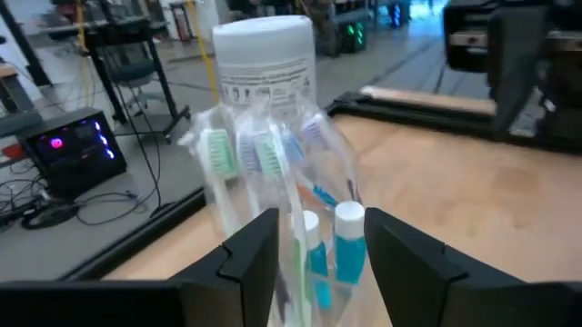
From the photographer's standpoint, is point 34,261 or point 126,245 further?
point 34,261

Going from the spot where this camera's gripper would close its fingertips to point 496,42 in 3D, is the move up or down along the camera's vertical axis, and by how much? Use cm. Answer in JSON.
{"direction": "up", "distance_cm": 9.6}

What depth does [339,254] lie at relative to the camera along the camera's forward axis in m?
0.234

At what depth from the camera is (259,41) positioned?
0.897 ft

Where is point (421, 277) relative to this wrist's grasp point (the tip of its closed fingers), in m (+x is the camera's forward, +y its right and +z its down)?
(-0.043, 0.019, 0.006)

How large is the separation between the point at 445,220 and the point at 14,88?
8.548 ft

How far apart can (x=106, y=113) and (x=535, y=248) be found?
3.426m

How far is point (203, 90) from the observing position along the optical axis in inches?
147.93

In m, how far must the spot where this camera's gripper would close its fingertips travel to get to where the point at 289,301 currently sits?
0.108

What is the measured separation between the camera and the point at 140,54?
2.979m

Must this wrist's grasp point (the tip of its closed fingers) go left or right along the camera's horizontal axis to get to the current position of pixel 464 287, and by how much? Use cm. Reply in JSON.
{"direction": "right", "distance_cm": 2.2}

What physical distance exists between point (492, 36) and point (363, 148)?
308 millimetres

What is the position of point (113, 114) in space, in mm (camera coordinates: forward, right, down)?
(2895, -1783, -512)

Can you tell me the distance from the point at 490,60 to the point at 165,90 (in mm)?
2868

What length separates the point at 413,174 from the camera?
1.347ft

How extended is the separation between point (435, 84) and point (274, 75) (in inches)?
125.30

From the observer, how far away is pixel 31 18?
3666mm

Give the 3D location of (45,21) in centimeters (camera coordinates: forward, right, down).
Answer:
(376.3, -319.0, -187.5)

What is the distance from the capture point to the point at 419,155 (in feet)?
1.477

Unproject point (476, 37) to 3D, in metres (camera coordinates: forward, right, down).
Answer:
(0.205, 0.129, -0.091)

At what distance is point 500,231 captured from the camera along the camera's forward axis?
309 mm

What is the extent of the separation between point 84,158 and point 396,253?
2.453 metres

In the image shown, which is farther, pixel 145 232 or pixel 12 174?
pixel 12 174

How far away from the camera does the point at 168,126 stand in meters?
2.573

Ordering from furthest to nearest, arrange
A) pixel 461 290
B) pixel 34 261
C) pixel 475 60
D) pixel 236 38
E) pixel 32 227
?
1. pixel 32 227
2. pixel 34 261
3. pixel 236 38
4. pixel 475 60
5. pixel 461 290

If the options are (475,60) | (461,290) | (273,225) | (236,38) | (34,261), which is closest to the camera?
(461,290)

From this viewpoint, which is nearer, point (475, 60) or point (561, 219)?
point (475, 60)
